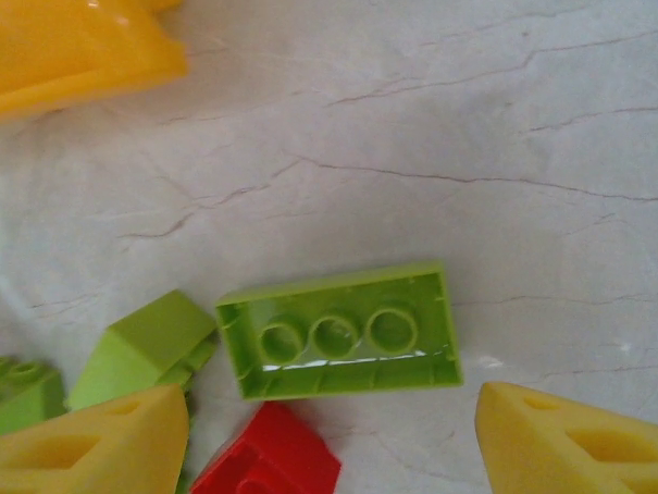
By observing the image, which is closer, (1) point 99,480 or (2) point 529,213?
(1) point 99,480

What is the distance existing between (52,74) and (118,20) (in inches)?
0.94

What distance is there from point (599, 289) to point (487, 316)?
2.8 centimetres

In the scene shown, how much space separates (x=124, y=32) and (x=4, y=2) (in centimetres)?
2.3

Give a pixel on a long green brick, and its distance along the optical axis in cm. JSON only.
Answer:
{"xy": [340, 334], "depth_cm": 11.8}

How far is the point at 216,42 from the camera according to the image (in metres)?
0.12

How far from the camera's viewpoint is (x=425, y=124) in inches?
4.27

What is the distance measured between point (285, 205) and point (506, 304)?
0.217 feet

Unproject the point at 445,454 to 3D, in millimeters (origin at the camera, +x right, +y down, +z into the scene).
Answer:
(35, 63, 129)

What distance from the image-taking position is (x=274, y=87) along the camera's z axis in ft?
0.38

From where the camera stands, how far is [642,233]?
0.335 feet

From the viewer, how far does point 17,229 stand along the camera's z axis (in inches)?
5.91

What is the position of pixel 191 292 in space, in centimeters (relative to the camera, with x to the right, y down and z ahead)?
(-4.4, 1.5, 13.8)

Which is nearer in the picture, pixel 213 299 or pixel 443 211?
pixel 443 211

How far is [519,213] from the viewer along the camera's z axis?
0.11 metres

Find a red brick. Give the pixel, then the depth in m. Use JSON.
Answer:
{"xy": [265, 460], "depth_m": 0.120}

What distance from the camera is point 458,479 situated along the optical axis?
0.13m

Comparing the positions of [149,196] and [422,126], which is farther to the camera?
[149,196]

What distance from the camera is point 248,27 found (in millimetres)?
114
